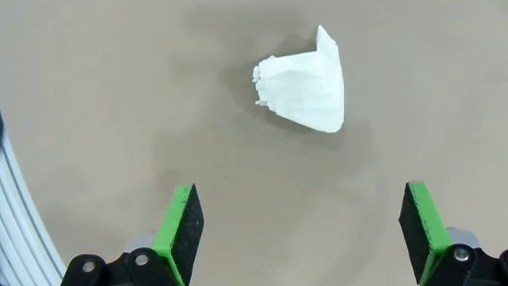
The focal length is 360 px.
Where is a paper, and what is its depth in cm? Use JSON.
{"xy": [299, 86], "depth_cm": 22.6}
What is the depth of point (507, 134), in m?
0.289
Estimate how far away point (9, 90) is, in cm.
21.7
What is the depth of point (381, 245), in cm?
27.2
